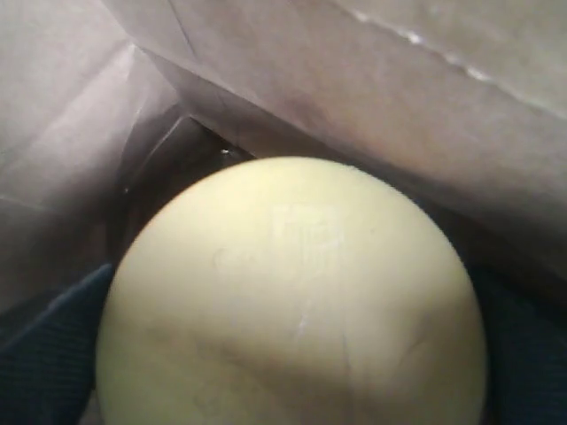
Which of these two is further from the camera: the yellow-lidded jar at pixel (292, 291), pixel (51, 170)?
[1] the yellow-lidded jar at pixel (292, 291)
[2] pixel (51, 170)
2
camera-to-pixel (120, 127) minus camera-to-pixel (172, 359)?
[1] 7.5 inches
[2] 3.5 inches
[3] 5.1 inches
2
Q: distance between the yellow-lidded jar at pixel (292, 291) and pixel (46, 96)?
[1] 15.0 inches
[2] 3.9 inches
[3] 29.5 inches
[4] 7.6 inches
2
Say the depth of pixel (372, 283).
[1] 2.2 inches
[2] 3.2 inches
2
How far is pixel (42, 37) from me, looking through this camera?
[1] 2.4 inches
[2] 9.0 inches
[3] 4.6 inches
3
I'm wondering how far pixel (42, 37) is from pixel (51, 170).
[1] 1.3 inches
[2] 2.9 inches
[3] 2.0 inches
3
